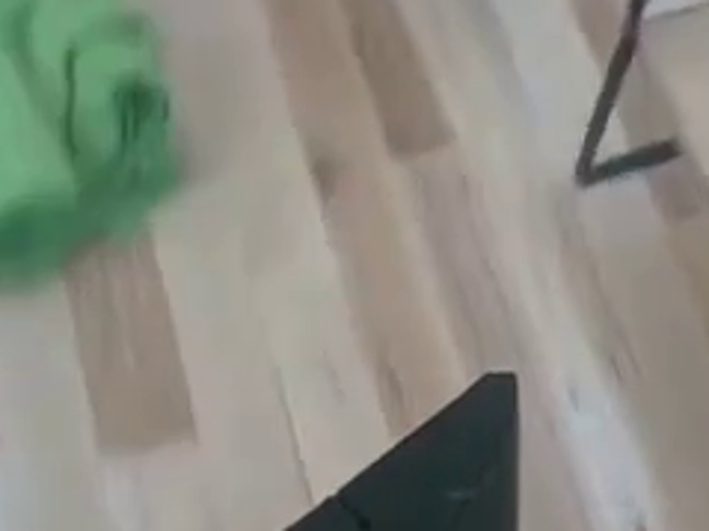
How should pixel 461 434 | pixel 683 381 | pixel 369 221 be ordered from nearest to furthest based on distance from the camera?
pixel 461 434 < pixel 683 381 < pixel 369 221

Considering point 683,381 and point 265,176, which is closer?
point 683,381

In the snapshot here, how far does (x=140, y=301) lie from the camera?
1.735 ft

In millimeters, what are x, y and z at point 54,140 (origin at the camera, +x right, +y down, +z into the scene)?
(-145, -63, 520)

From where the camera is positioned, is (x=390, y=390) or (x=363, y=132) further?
(x=363, y=132)

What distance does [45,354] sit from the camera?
52.4 centimetres

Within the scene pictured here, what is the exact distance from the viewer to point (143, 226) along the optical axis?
543 mm

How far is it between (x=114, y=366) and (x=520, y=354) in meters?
0.204

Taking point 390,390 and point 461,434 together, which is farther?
point 390,390

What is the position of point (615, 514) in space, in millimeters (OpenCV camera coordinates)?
(130, 125, 468)

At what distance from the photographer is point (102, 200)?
536 millimetres

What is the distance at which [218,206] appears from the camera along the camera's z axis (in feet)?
1.785

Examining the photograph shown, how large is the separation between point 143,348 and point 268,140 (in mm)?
130

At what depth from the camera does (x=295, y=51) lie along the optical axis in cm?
57.4

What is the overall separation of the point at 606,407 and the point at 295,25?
0.286 meters

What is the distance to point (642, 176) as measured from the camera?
1.735 feet

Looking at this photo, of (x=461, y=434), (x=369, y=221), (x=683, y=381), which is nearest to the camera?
(x=461, y=434)

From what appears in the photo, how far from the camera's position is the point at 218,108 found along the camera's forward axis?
1.855ft

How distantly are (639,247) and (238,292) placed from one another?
0.216m

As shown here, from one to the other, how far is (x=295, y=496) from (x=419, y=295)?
0.390 ft

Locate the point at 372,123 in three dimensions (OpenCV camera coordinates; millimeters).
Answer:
(12, -81, 554)

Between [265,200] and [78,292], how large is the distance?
0.342 ft

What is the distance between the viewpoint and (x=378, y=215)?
0.534m
